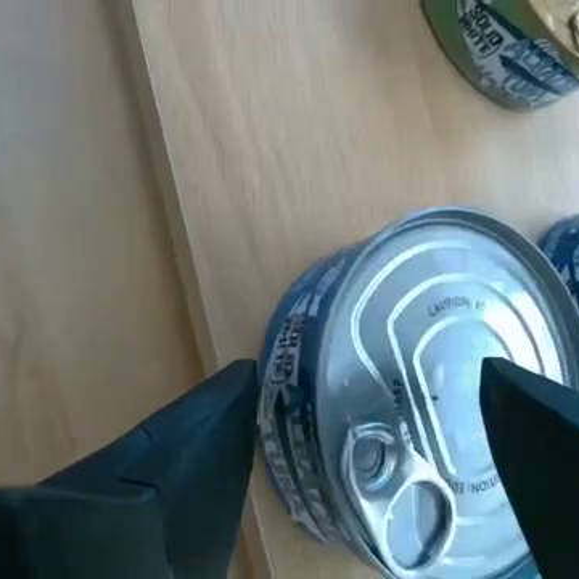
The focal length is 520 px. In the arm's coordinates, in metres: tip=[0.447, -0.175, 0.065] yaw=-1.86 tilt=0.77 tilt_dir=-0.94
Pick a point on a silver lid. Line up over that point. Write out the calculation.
Silver lid: at (428, 370)
Spot straight below the gripper: (377, 379)
Error right in the picture ≈ 0.009 m
Error up in the picture ≈ 0.002 m
Picture right, in the arm's axes = (cos(yaw), sin(yaw)) = (cos(-1.86), sin(-1.86)) = (-0.285, -0.958)
Picture up, in the arm's axes = (-sin(yaw), cos(yaw)) = (0.958, -0.285)
Move = error right · picture right + error up · picture up = 0.009 · (-0.285, -0.958) + 0.002 · (0.958, -0.285) = (-0.001, -0.009) m
Goal = tip + move = (0.447, -0.175) + (-0.001, -0.009) = (0.446, -0.184) m
Length of the move = √((-0.001)² + (-0.009)²) = 0.009 m
Lined up before moving (within 0.02 m)? 0.009 < 0.02, so yes
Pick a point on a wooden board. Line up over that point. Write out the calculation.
Wooden board: at (333, 145)
Spot straight below the gripper: (377, 379)
Error right in the picture ≈ 0.004 m
Error up in the picture ≈ 0.066 m
Picture right, in the arm's axes = (cos(yaw), sin(yaw)) = (cos(-1.86), sin(-1.86)) = (-0.285, -0.958)
Picture up, in the arm's axes = (-sin(yaw), cos(yaw)) = (0.958, -0.285)
Move = error right · picture right + error up · picture up = 0.004 · (-0.285, -0.958) + 0.066 · (0.958, -0.285) = (0.062, -0.023) m
Goal = tip + move = (0.447, -0.175) + (0.062, -0.023) = (0.509, -0.198) m
Length of the move = √(0.062² + (-0.023)²) = 0.066 m
Lined up before moving (within 0.02 m)? 0.066 ≥ 0.02, so no
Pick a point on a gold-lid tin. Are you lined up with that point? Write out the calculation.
Gold-lid tin: at (534, 39)
Spot straight below the gripper: (377, 379)
Error right in the picture ≈ 0.060 m
Error up in the picture ≈ 0.104 m
Picture right, in the arm's axes = (cos(yaw), sin(yaw)) = (cos(-1.86), sin(-1.86)) = (-0.285, -0.958)
Picture up, in the arm's axes = (-sin(yaw), cos(yaw)) = (0.958, -0.285)
Move = error right · picture right + error up · picture up = 0.060 · (-0.285, -0.958) + 0.104 · (0.958, -0.285) = (0.083, -0.087) m
Goal = tip + move = (0.447, -0.175) + (0.083, -0.087) = (0.530, -0.262) m
Length of the move = √(0.083² + (-0.087)²) = 0.120 m
Lined up (within 0.02 m)? 0.120 ≥ 0.02, so no
